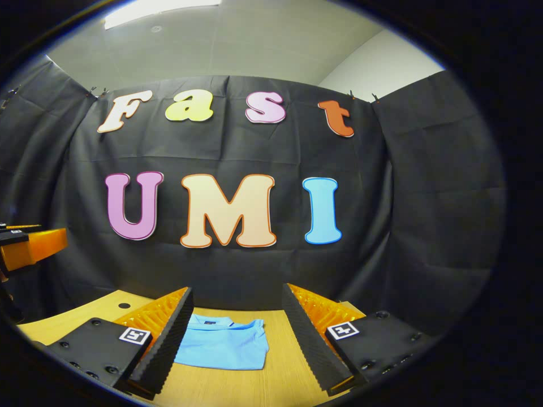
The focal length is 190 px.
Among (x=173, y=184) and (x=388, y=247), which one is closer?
(x=173, y=184)

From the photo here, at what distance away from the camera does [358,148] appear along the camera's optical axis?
2.775 ft

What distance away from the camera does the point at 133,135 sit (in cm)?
57.4

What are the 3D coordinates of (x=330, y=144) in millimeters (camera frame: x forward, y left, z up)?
(807, -295, 317)

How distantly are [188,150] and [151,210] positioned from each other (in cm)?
30.8

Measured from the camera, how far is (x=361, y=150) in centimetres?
84.8

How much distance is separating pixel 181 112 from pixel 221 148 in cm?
29.3

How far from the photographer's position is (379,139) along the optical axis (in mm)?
898

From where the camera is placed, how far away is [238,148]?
2.304ft

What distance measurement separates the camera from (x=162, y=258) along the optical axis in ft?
1.887

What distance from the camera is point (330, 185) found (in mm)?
761

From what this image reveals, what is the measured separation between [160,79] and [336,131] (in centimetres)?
103.6

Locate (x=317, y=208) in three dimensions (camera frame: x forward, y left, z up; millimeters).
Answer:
(728, -189, -21)

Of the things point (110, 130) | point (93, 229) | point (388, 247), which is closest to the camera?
point (93, 229)

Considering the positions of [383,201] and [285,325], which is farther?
[383,201]

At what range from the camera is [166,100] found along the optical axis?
2.089 ft

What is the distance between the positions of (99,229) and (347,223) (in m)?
1.087

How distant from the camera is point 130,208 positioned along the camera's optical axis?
539 mm

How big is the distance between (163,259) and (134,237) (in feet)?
0.491

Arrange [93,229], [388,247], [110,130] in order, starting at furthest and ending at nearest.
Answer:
[388,247], [110,130], [93,229]

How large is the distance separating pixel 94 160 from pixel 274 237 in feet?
2.973

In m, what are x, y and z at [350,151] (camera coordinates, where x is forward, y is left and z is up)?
(0.829, -0.414, 0.298)
